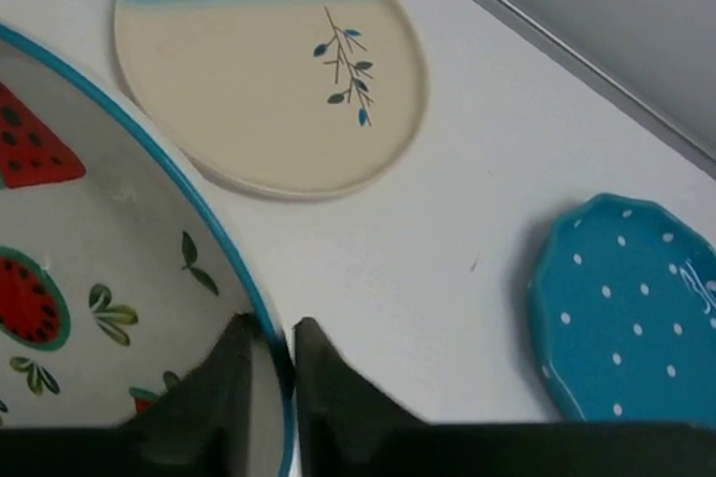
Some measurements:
**Compared with the blue-and-cream plate seen at x=265, y=49, is the watermelon-patterned plate seen at x=37, y=275 down or up in the picture?**
down

**If a person carried the watermelon-patterned plate seen at x=37, y=275 to the blue-and-cream plate seen at x=265, y=49, would they be moving it farther from the camera or closer to the camera?**
farther

**Which sideways direction, as seen in the image, moves the gripper away from the watermelon-patterned plate seen at x=37, y=275?**
right

**For a robot that picked up the blue-and-cream plate seen at x=265, y=49, which way would it carry it to reach the watermelon-patterned plate seen at x=37, y=275, left or right in the frame?**
left

